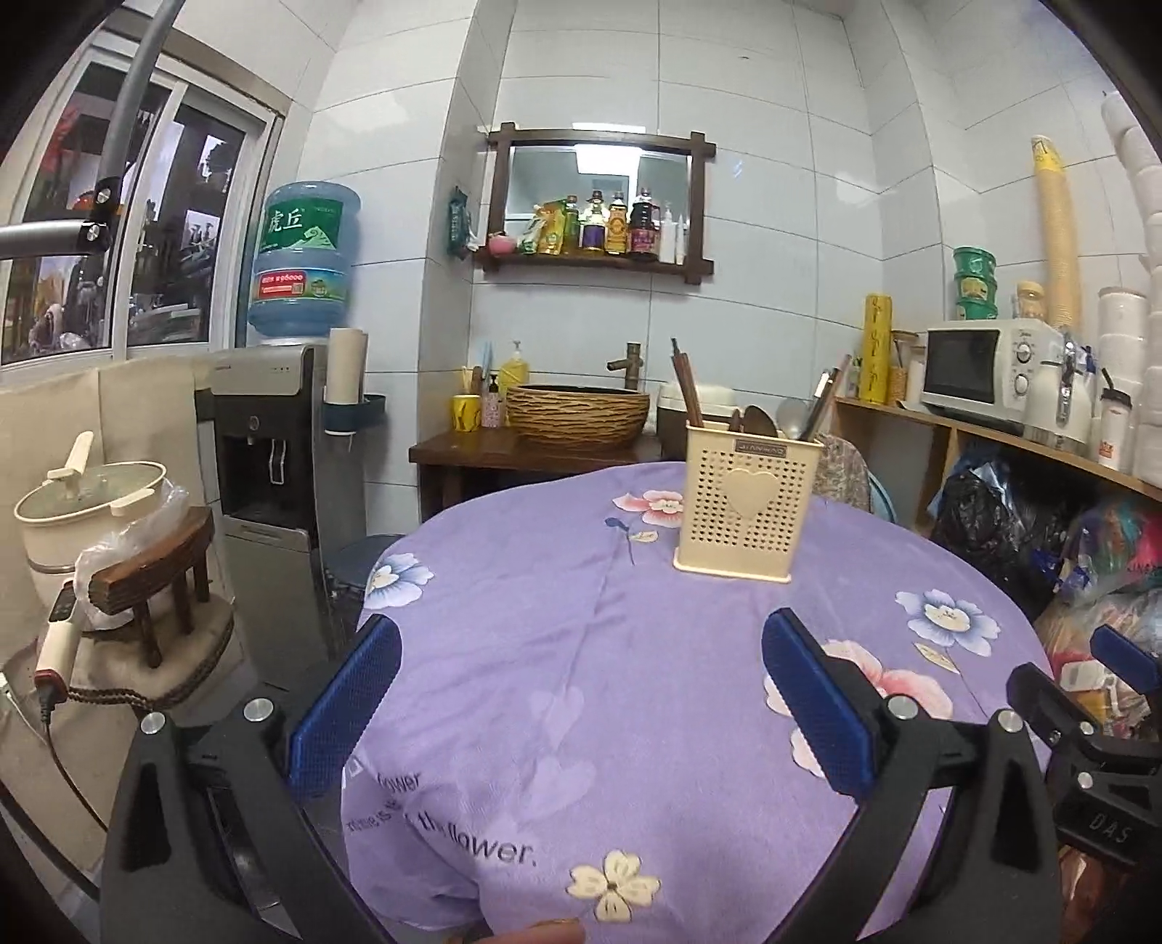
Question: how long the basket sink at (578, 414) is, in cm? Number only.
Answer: 34.0

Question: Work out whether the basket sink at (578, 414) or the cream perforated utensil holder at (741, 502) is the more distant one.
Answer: basket sink

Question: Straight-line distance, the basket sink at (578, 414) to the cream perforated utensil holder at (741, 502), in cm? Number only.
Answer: 64.0

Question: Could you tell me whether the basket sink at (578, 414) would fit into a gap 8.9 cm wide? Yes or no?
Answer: no

